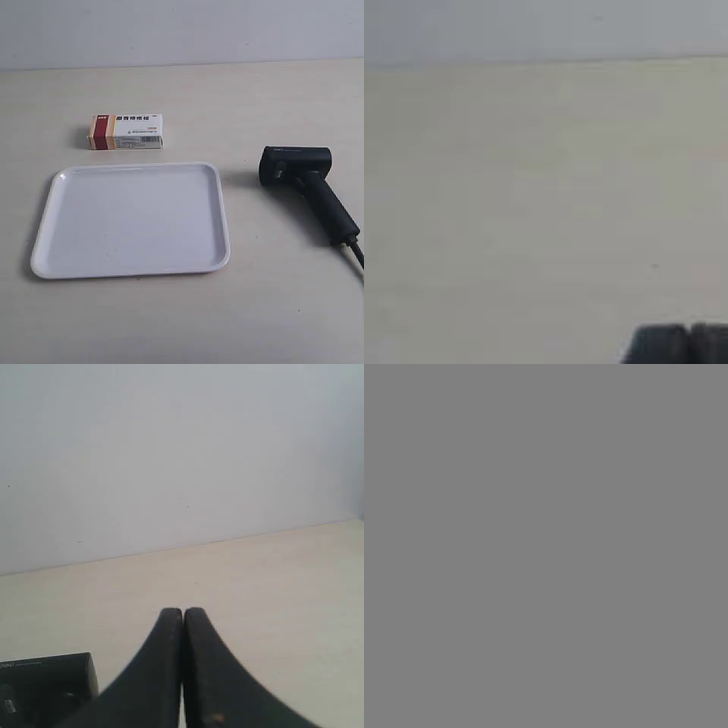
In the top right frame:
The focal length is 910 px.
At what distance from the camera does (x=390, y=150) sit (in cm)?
63.1

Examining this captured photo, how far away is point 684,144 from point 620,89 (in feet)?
0.323

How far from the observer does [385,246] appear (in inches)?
20.98

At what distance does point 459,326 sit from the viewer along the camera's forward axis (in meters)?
0.465

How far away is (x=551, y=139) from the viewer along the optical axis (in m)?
0.619

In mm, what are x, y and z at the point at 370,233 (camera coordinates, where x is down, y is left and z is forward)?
(29, 99, 546)

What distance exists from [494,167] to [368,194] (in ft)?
0.253

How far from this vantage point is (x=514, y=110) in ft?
2.172

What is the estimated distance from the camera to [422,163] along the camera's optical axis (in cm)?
61.1

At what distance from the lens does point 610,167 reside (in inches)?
22.81

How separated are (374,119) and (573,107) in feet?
0.464

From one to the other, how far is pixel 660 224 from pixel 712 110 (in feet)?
0.470

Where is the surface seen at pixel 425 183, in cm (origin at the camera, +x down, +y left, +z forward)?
(0.1, 7.4, 58.8)

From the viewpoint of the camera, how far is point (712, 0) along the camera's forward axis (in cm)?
68.2

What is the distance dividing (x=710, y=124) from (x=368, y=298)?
25.3 centimetres

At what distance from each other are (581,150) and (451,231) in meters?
0.111

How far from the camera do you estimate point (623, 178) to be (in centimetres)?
56.7

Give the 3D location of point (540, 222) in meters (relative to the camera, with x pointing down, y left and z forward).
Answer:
(0.024, 0.003, 0.536)
